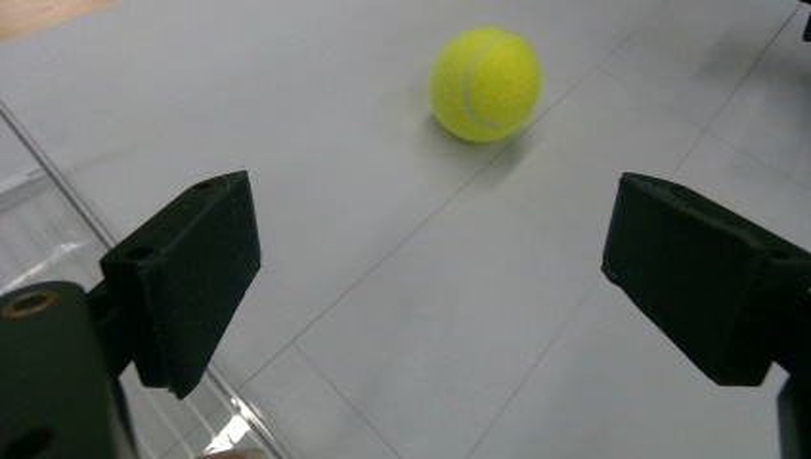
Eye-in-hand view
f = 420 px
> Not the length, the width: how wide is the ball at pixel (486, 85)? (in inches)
Around 2.5 in across.
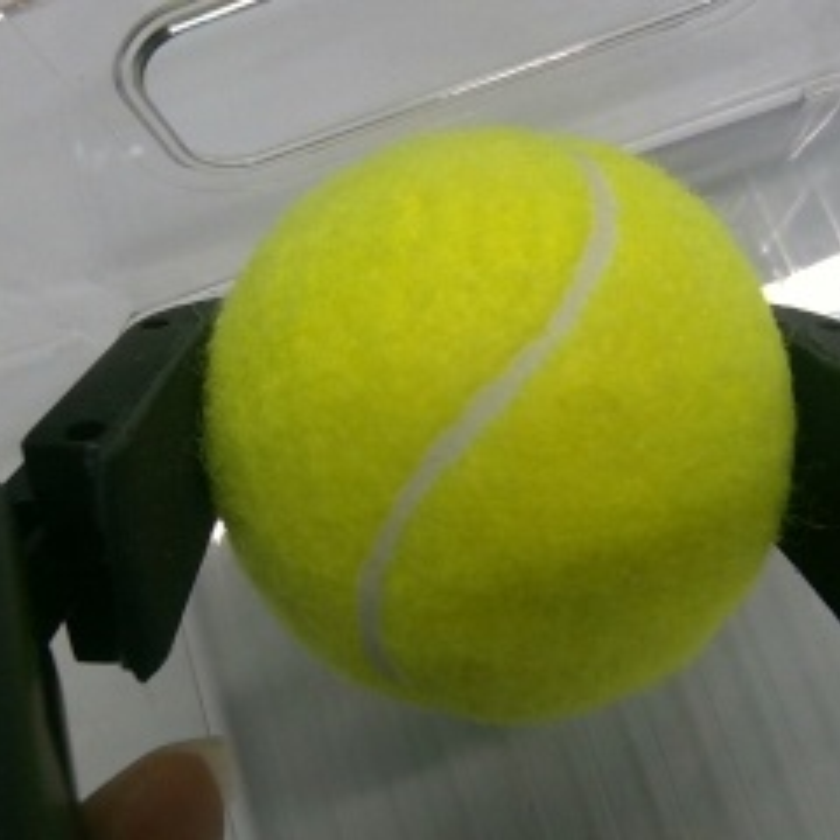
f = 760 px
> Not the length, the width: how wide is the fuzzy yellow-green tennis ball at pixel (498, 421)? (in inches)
Around 2.7 in across.
